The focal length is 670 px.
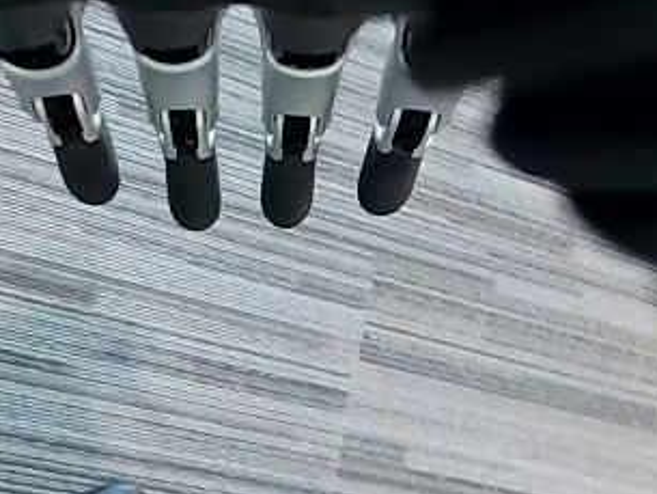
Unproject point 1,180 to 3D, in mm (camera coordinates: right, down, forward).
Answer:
(-275, -55, 567)

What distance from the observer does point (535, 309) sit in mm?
717

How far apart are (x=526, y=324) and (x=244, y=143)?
0.34m

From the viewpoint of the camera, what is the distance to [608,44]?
87 millimetres

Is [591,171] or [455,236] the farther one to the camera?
[455,236]

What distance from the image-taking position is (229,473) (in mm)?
574

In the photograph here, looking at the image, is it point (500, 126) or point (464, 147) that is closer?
point (500, 126)

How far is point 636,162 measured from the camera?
0.322 feet

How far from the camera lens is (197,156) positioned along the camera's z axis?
16.9 centimetres

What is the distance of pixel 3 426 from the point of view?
519mm

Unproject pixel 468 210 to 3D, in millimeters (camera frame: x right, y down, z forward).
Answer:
(143, -35, 717)

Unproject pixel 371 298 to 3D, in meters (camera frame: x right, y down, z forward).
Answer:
(0.042, 0.051, 0.659)

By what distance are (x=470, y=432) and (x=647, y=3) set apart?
627mm

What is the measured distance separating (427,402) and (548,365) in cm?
14.4

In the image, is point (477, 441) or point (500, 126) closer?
point (500, 126)

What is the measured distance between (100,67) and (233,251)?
0.20 metres

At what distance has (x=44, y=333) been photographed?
1.800ft

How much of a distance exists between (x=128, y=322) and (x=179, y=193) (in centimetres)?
42.1

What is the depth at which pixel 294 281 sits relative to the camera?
2.090 feet

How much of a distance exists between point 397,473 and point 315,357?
13.9cm

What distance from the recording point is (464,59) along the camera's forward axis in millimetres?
98
